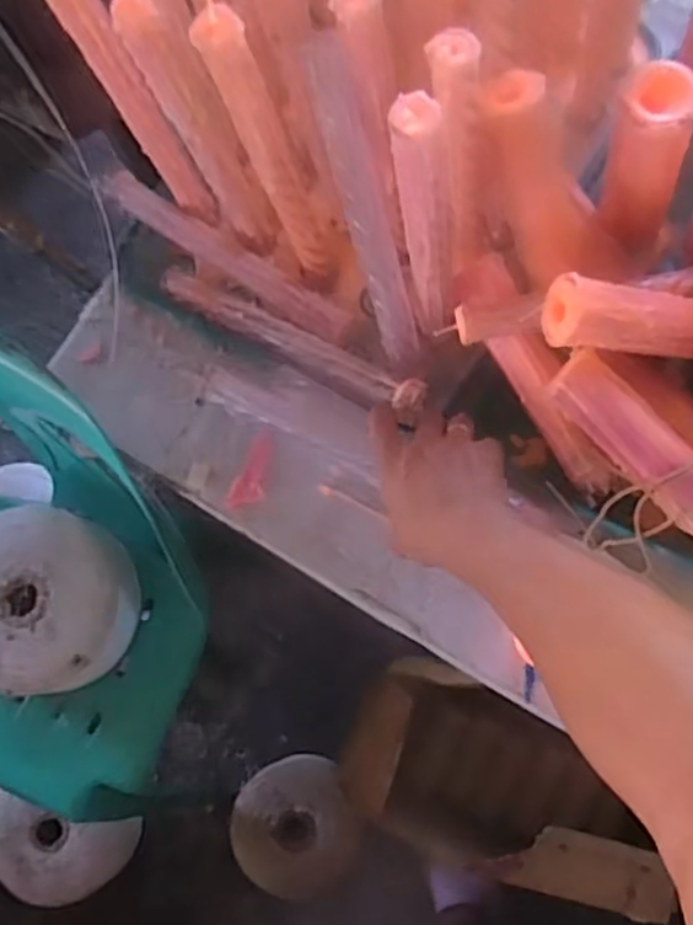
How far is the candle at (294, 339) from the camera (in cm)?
70.8
